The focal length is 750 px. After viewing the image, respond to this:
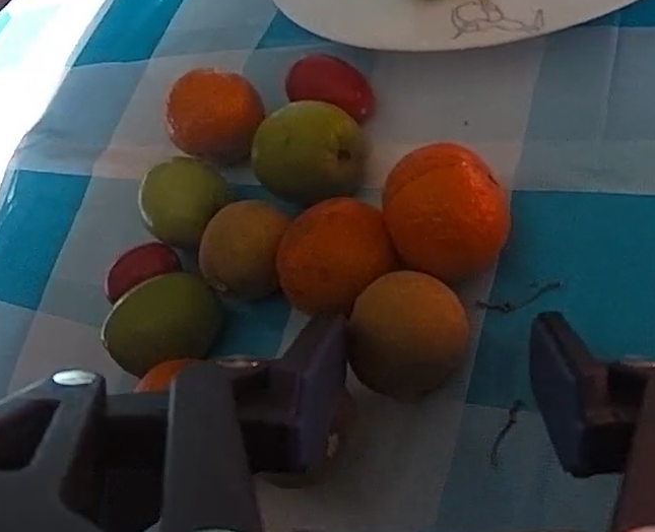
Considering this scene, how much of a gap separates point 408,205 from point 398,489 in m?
0.067

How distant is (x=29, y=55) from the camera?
1.219 feet

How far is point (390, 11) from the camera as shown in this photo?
8.96 inches

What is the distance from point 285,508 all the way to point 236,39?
179 millimetres

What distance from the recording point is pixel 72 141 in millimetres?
303

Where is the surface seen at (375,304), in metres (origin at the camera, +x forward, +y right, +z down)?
(0.169, 0.011, 0.009)

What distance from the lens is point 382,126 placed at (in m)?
0.221

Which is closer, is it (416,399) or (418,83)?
(416,399)

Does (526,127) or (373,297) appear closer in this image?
(373,297)

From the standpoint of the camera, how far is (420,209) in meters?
0.173

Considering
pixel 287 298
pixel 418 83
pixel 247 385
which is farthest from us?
pixel 418 83

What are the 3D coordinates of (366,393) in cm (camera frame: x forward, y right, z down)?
(18.6, 0.9, 3.2)

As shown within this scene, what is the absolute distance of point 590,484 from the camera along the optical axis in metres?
0.152

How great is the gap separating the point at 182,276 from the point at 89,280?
0.216 ft

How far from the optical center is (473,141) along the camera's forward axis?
20.3 cm

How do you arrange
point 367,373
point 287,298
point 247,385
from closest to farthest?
1. point 247,385
2. point 367,373
3. point 287,298

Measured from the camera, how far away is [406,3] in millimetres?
227

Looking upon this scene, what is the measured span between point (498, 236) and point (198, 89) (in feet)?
0.366

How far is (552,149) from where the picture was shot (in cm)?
19.0

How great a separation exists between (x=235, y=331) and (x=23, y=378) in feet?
0.313

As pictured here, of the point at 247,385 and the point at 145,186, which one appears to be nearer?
the point at 247,385

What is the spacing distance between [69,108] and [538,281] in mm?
229

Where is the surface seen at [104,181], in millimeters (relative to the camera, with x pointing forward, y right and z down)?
(280, -86, -30)
